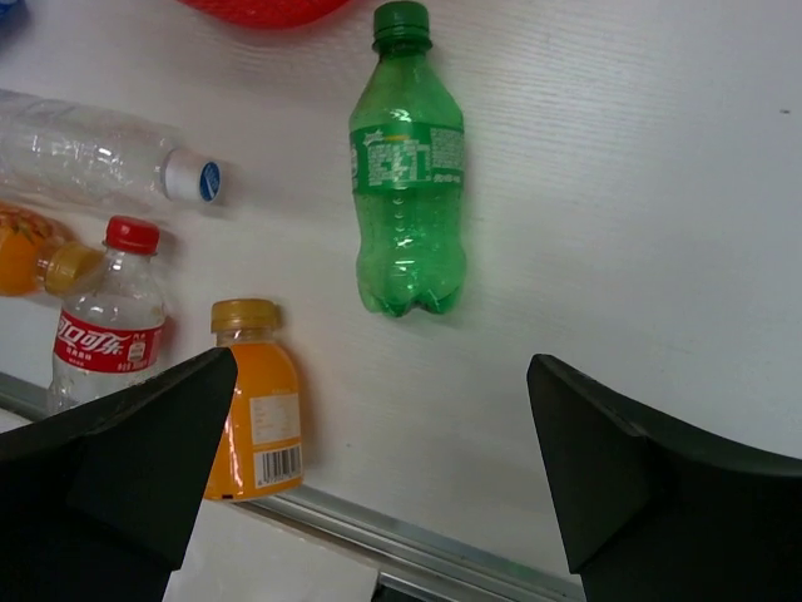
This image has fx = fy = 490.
- Tap the cola bottle located at (107, 331) on its right side, camera view. Does the cola bottle located at (107, 331) end up farther or closer, relative to the orange bottle located at (253, 415)?
- Farther
- In the camera view, which side of the cola bottle located at (107, 331), right or left, faces toward the gripper?
- Right
- Suppose something hits the orange bottle located at (253, 415) on the side opposite the green bottle located at (407, 188). Does the orange bottle located at (253, 415) move left or right in the image?
- Right
- If the items were listed from top to bottom as they appear in the image, would the green bottle located at (407, 188) come before the cola bottle located at (107, 331)?
- Yes
